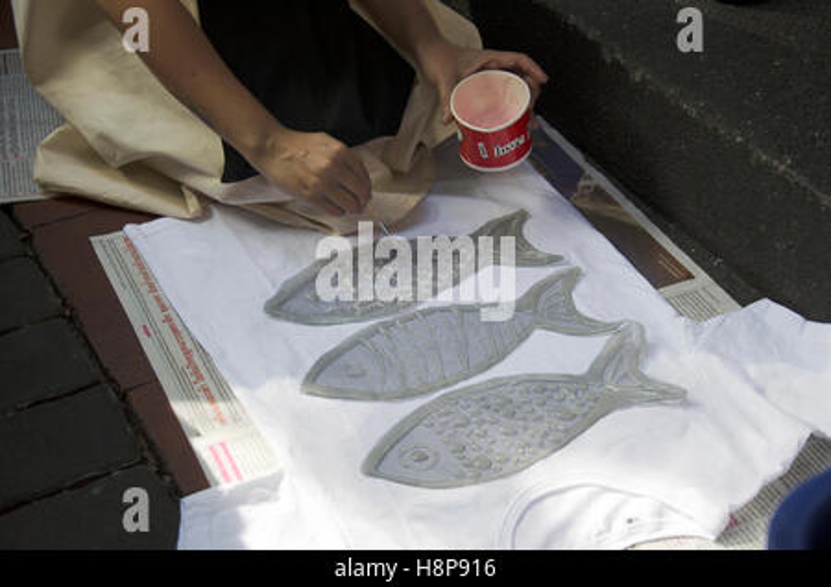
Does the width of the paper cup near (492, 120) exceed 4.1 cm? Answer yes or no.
Yes.
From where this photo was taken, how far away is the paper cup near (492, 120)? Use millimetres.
1656 mm.
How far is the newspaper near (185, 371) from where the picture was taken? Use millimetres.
1555 mm.
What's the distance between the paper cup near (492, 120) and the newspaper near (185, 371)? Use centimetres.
43.1 cm.
